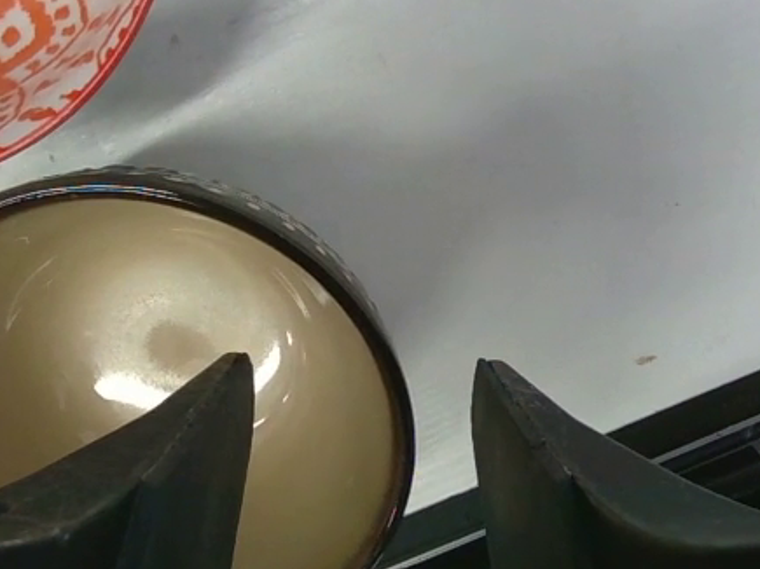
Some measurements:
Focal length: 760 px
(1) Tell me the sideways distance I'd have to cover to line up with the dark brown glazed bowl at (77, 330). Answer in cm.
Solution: left 6.3 centimetres
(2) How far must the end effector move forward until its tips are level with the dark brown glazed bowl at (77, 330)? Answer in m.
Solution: 0.017 metres
